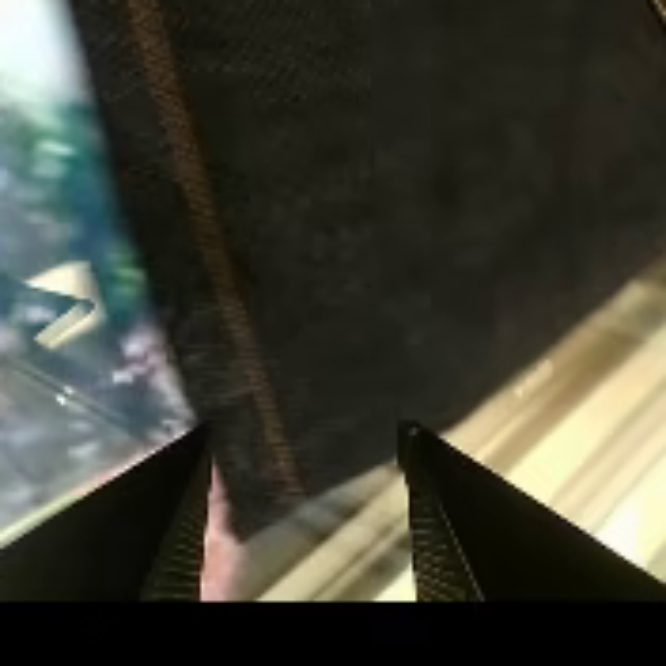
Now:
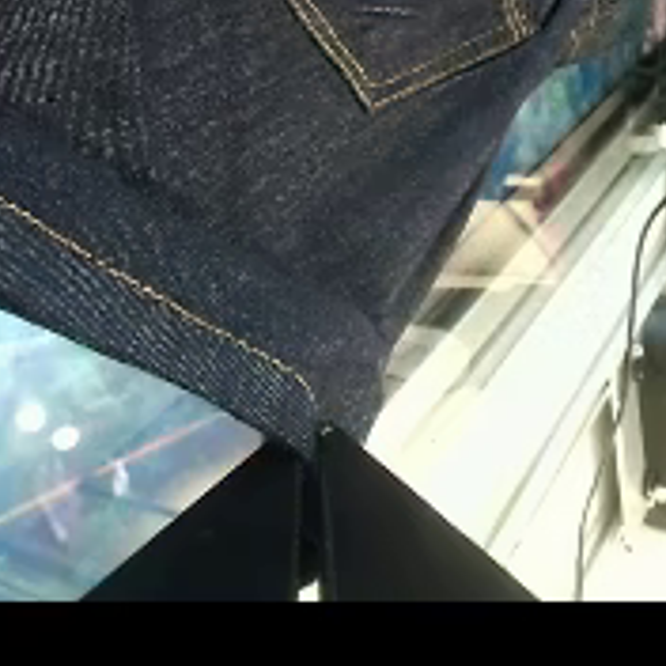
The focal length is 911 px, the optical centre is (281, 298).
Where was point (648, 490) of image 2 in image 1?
out of view
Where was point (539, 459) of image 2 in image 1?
out of view
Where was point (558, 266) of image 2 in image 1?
out of view
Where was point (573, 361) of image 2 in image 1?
out of view
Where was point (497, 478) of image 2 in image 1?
out of view
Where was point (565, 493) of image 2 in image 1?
out of view
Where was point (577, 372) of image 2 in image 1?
out of view
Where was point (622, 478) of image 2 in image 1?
out of view
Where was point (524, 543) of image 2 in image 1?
out of view
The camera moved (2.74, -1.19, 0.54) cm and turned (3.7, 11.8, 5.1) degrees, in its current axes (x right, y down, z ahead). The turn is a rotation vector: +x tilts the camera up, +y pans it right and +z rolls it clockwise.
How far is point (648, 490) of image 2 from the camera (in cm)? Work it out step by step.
Match in image 1: out of view, so can't triangulate
Estimated depth ≈ 55.8 cm
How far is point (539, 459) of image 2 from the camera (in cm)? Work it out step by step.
Match in image 1: out of view, so can't triangulate
Estimated depth ≈ 46.8 cm
